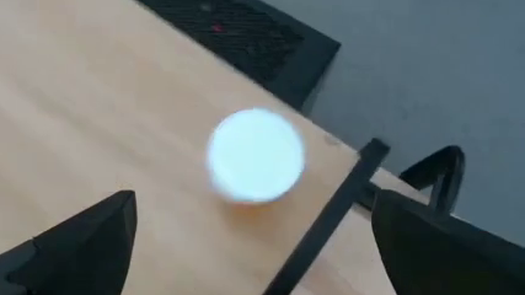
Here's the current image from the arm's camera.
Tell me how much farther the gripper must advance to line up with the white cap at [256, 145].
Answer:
80 mm forward.
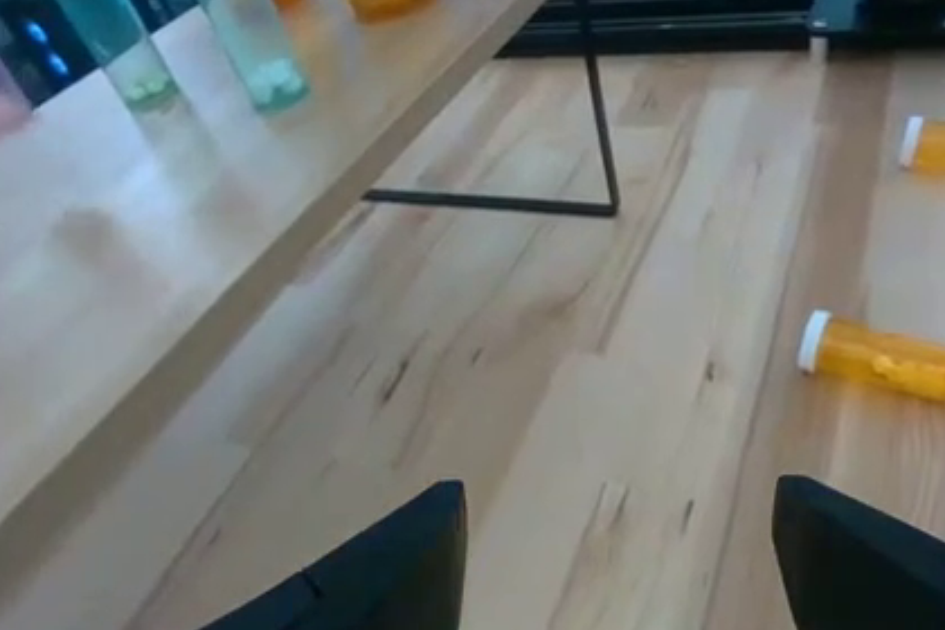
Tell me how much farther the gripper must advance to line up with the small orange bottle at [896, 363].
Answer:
190 mm forward.
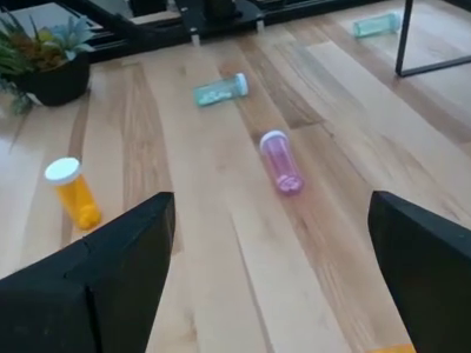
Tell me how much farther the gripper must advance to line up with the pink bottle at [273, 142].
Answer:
241 mm forward.
